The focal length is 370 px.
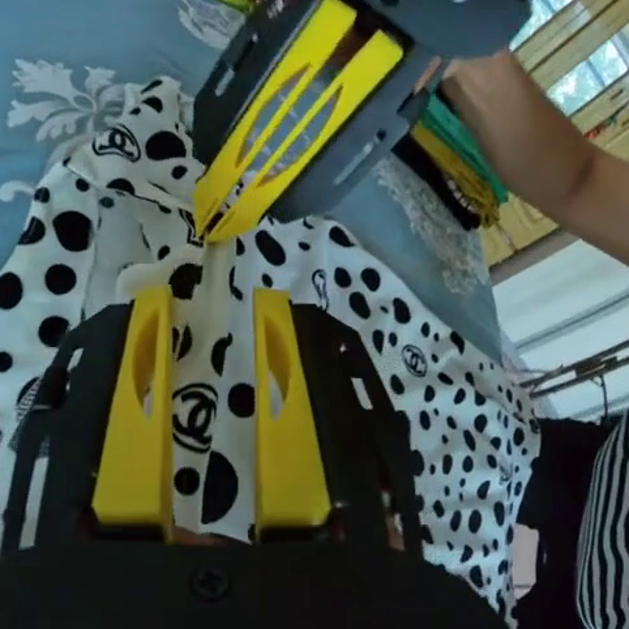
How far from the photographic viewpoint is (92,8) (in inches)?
11.31

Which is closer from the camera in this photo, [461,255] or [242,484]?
[242,484]

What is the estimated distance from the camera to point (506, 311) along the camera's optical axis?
2136 millimetres

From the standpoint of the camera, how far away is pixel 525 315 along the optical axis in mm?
2122

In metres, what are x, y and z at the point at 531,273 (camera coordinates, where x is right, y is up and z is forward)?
(1.226, 0.213, 1.911)

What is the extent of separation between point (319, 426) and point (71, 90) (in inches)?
12.94

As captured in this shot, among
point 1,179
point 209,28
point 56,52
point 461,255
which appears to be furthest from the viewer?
point 461,255

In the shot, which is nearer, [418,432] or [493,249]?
[418,432]

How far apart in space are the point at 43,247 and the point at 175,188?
0.11 metres

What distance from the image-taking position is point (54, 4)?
0.25m

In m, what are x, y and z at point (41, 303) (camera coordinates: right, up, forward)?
(-0.146, 0.006, 0.161)

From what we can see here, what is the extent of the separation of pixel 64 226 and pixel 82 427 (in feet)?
0.57

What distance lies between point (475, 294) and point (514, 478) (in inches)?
12.01

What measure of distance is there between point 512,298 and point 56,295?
230.0cm

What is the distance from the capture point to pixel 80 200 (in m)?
0.20

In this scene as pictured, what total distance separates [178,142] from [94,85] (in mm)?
115

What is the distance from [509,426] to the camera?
49.6cm

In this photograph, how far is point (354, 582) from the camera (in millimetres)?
51

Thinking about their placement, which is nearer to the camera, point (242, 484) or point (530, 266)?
point (242, 484)

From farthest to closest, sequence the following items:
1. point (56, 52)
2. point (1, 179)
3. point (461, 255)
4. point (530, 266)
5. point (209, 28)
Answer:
1. point (530, 266)
2. point (461, 255)
3. point (209, 28)
4. point (56, 52)
5. point (1, 179)

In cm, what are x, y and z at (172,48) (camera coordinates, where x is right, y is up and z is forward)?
(-15.3, 32.8, 35.5)

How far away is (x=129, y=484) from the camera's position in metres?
0.06

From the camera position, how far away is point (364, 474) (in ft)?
0.24
